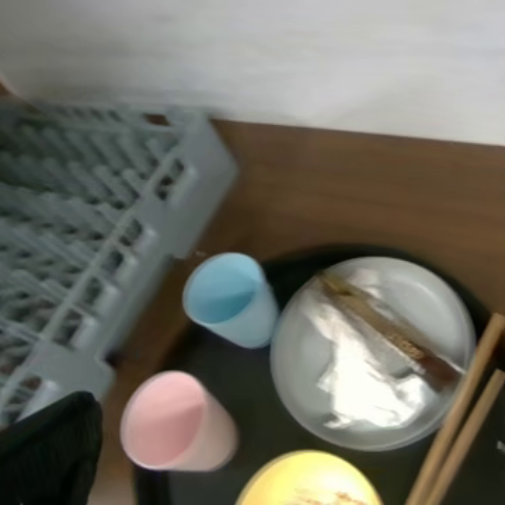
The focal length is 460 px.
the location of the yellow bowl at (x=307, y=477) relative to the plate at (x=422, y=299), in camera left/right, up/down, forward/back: 4.4 inches left, 5.4 inches down and 3.0 inches back
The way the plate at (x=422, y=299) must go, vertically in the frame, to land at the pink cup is down.
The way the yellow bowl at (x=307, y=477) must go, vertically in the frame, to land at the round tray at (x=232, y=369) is up.
